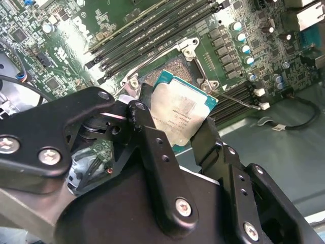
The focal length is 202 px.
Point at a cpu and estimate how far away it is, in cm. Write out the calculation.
Pixel: (179, 113)
Opposite edges: (151, 97), (200, 125)
Size in the image = √((200 - 151)² + (125 - 97)²) = 56 px
Real size ≈ 4.1 cm
Distance = focal length × real size / size in the image = 202 × 4.1 / 56 = 14.8 cm
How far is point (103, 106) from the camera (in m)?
0.098
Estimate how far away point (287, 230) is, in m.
0.085
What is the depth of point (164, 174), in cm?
7.1
